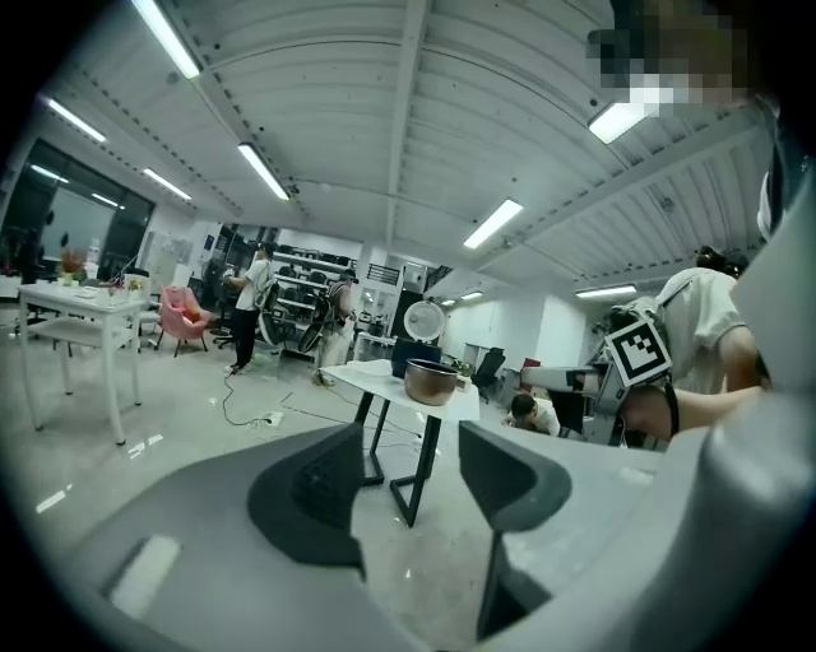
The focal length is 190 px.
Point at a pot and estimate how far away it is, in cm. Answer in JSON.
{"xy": [430, 381], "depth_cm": 67.7}
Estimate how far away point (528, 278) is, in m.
4.02
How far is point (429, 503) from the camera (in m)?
0.92
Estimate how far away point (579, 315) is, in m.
3.54
